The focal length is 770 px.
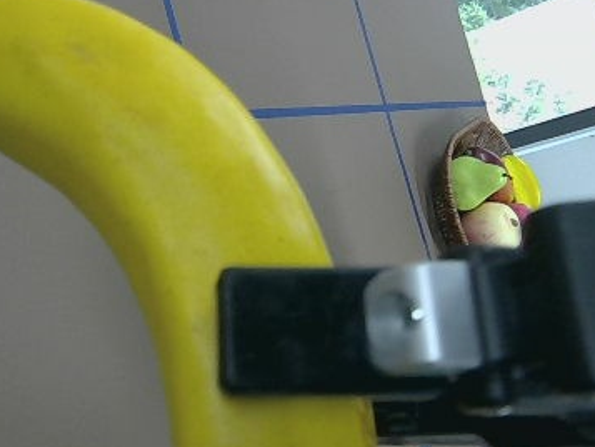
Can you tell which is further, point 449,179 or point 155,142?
point 449,179

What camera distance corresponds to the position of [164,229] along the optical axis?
0.147 metres

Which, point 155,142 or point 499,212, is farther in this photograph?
point 499,212

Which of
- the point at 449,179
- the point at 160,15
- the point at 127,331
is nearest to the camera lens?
the point at 127,331

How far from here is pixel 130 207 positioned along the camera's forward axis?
148 millimetres

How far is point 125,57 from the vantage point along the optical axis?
15.6 cm

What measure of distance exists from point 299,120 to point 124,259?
2.304 feet

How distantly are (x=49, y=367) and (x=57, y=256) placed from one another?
7.7cm

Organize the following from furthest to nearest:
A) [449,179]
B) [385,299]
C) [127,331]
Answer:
[449,179] > [127,331] > [385,299]

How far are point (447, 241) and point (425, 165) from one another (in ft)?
0.356

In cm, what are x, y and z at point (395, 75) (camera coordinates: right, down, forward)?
(13.5, -20.5, 108.5)

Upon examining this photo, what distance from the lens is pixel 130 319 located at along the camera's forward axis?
57.4 centimetres

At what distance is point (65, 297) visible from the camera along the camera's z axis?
0.527 meters

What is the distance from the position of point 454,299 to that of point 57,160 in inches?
3.24

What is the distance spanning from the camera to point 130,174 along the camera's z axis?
149 mm

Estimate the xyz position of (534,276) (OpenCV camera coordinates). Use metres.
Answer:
(0.040, 0.009, 0.138)

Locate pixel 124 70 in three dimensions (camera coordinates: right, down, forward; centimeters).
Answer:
(-3.5, -3.1, 15.5)

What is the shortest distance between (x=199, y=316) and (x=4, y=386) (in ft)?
1.232

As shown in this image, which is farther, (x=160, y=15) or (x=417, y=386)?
(x=160, y=15)

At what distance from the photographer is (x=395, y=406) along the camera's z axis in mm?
181

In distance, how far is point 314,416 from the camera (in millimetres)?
144

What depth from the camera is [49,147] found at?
0.506ft

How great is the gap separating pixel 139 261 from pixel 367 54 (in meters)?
0.919
